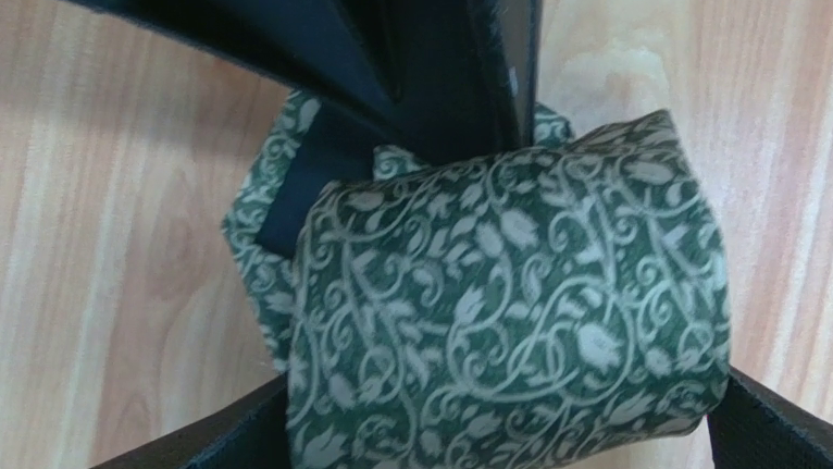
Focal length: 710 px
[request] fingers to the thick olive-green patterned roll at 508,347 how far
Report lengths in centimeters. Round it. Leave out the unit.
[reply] 5
